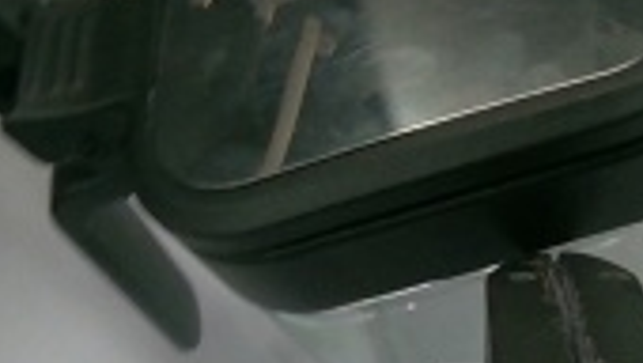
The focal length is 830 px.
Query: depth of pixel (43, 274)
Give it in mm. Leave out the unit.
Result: 232
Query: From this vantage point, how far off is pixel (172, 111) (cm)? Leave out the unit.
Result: 12.1
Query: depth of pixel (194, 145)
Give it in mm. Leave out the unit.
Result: 115
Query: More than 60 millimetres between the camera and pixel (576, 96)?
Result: yes
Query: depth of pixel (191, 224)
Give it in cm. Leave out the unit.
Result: 10.9
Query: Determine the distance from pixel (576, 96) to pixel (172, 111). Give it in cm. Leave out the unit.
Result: 5.6
